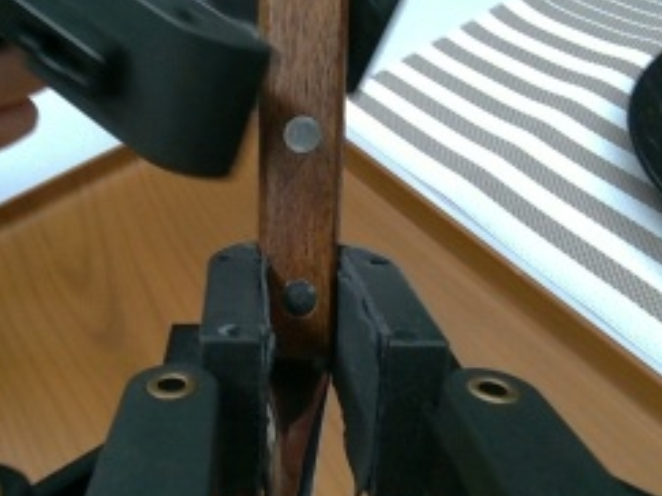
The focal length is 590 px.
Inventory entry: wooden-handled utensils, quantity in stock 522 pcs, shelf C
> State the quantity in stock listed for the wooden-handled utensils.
522 pcs
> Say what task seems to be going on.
Handling or passing over a utensil
> How far away does the point at [459, 325] sit from the point where this was shot? No need to be exact. Say it as you would aloud.
Two hundred thirty-one millimetres.
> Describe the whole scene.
Dark gripper jaws hold an upright utensil with a riveted brown wooden handle above a wood-toned surface. Another dark, blurry gripper-like part is close to the handle at the upper left, with a bit of a hand at the left edge. A grey and white striped cloth or mat lies at the upper right, with part of a dark round object at the right edge.
> Please determine how far apart the point at [303, 126] and the point at [641, 23] are. No need to be exact. Say it as you would aloud.
Three hundred forty-five millimetres.
> I'd like the distance from the camera to the point at [303, 126]. No need to be exact. Say it as you would aloud.
Eighty-three millimetres.
> depth from camera for the point at [641, 23]
No need to be exact. Say it as you would aloud.
Three hundred fifty-nine millimetres.
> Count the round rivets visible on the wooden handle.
Two
